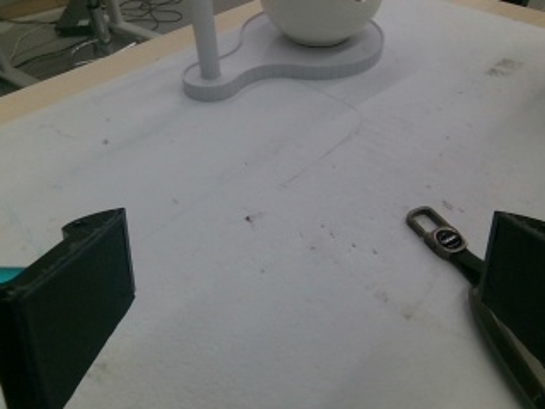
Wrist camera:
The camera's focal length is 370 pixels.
Determine whether the surface at x=378, y=154 is positioned farther from the camera than the surface at x=26, y=45. Return a boolean.
false
Say the depth of the surface at x=188, y=184. Use m.
0.284
does the surface at x=152, y=232 exceed 0.5 m in distance from the camera
Return a boolean.
false
Tell me how far into the scene the surface at x=452, y=19 sits, measured from the camera. Use m.
0.496
